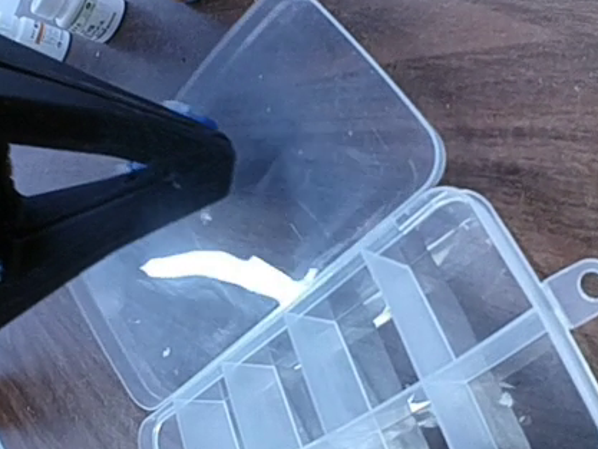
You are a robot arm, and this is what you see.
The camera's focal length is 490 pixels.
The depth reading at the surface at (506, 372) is four inches.
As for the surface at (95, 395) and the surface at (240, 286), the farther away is the surface at (95, 395).
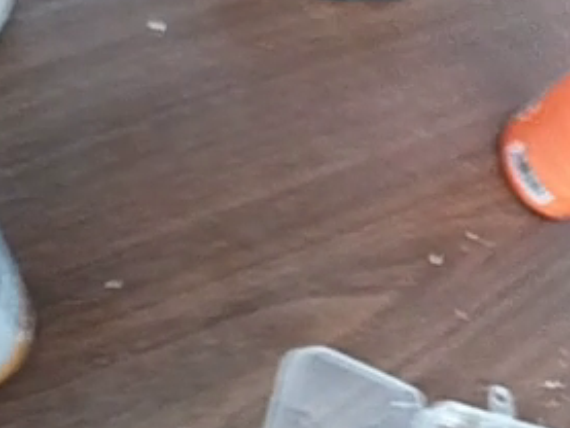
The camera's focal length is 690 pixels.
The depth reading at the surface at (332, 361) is ten inches.
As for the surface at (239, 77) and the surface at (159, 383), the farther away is the surface at (239, 77).
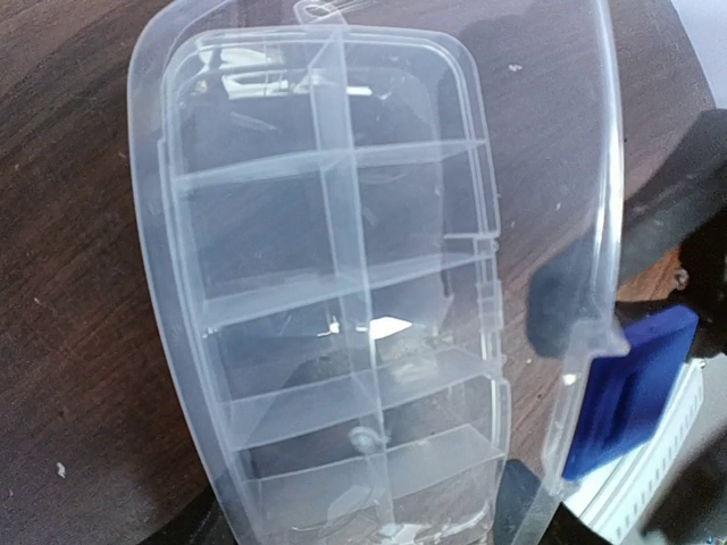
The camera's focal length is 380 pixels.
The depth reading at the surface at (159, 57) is three inches.
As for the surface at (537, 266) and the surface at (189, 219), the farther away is the surface at (537, 266).
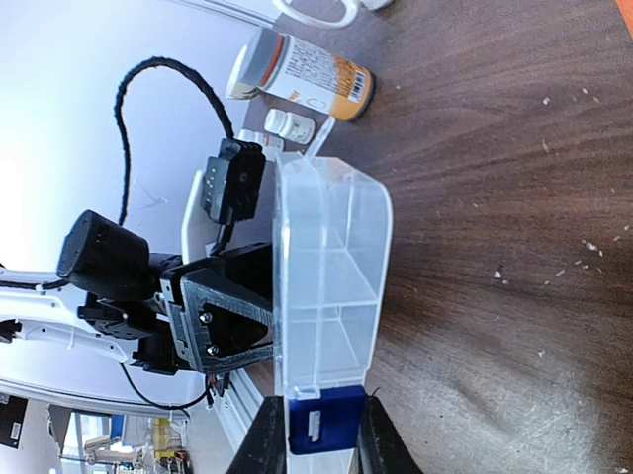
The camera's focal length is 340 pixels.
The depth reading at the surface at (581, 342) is four inches.
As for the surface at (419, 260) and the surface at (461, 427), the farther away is the surface at (419, 260).
